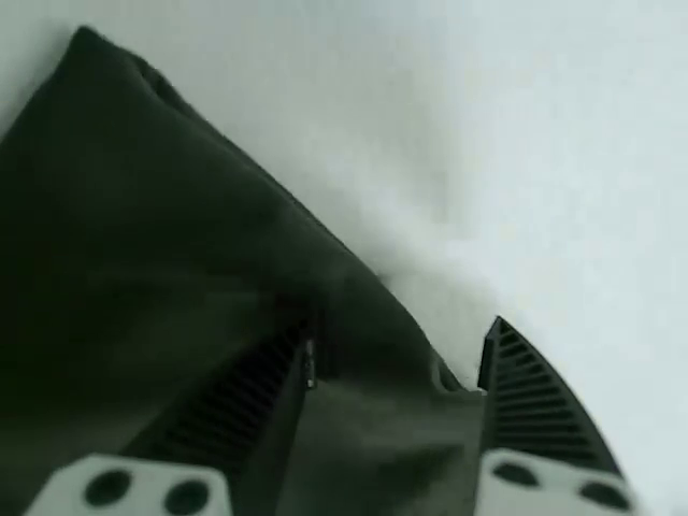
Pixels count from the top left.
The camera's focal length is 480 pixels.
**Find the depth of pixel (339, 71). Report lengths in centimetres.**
14.0

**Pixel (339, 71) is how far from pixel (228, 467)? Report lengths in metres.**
0.108

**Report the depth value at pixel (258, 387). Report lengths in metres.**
0.101

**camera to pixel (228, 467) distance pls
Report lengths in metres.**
0.080

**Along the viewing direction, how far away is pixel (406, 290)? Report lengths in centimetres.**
15.7

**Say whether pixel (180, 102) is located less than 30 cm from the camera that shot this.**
Yes.

